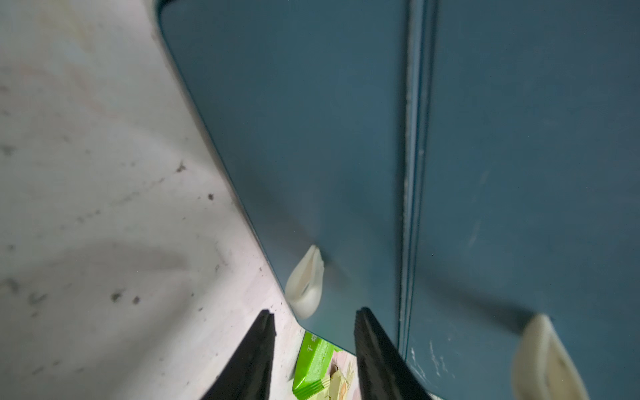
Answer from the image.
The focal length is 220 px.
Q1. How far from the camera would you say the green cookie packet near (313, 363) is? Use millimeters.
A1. 179 mm

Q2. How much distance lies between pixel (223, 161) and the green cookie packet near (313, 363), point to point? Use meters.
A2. 0.169 m

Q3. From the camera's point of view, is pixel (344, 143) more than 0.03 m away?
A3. yep

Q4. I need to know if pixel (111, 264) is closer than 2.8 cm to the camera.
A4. nope

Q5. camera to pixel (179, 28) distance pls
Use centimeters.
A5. 6.4 cm

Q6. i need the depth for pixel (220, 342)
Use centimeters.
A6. 10.4 cm

